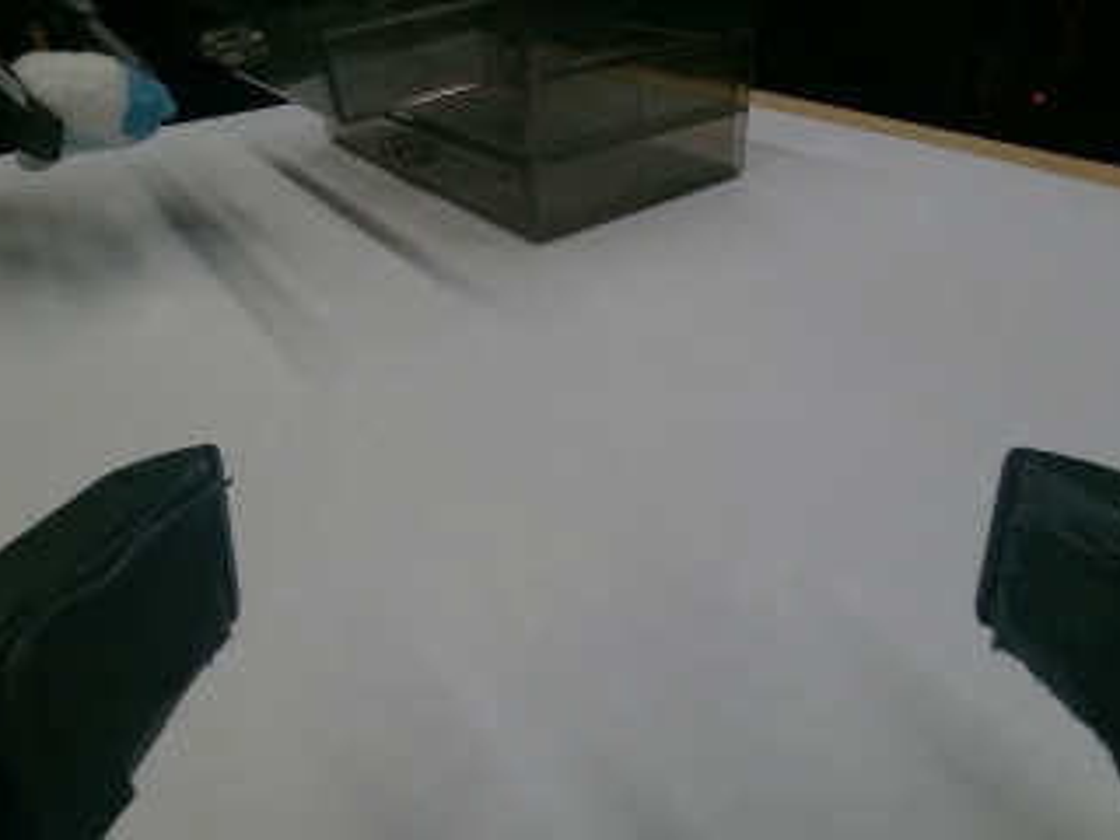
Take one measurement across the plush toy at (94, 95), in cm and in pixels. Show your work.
Physical span ≈ 3.7 cm
Edge pixels: (94, 54), (94, 148)
Span in pixels = 148 − 54 = 94 px
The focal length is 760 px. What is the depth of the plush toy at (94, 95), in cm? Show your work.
Depth = focal length × physical span ÷ span in pixels = 760 × 3.7 ÷ 94 = 29.9 cm
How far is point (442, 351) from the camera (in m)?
0.270
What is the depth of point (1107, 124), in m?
1.668
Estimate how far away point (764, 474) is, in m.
0.206
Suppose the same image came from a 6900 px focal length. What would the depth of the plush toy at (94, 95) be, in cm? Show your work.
Depth = focal length × physical span ÷ span in pixels = 6900 × 3.7 ÷ 94 = 271.6 cm
